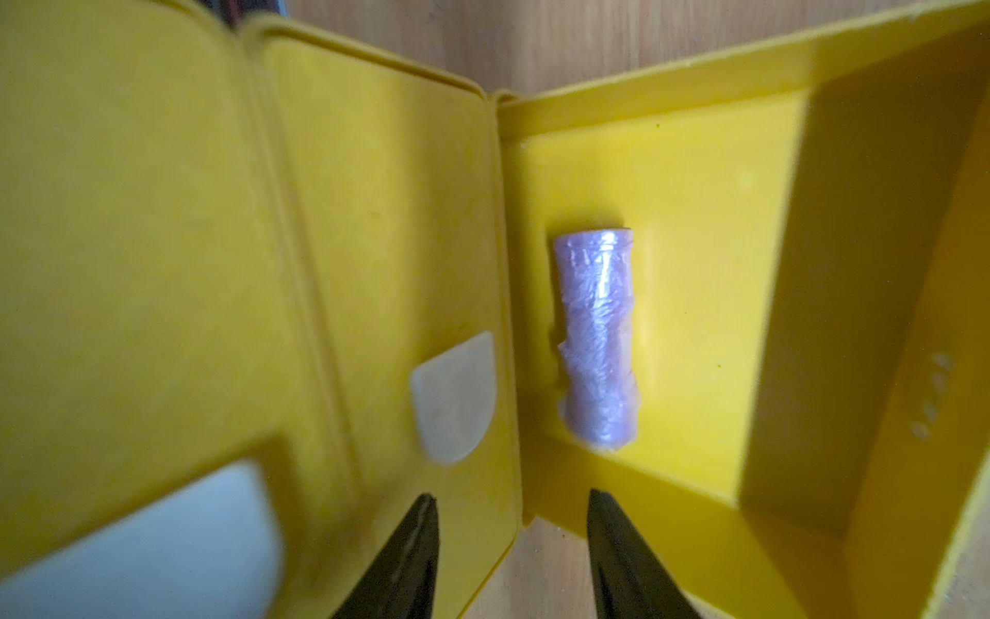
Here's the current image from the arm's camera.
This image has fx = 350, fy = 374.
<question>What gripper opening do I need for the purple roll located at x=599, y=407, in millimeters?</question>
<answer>roughly 30 mm</answer>
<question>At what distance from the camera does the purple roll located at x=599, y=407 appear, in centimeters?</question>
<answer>roughly 16.7 cm</answer>
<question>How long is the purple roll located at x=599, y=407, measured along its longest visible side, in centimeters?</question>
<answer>roughly 9.8 cm</answer>
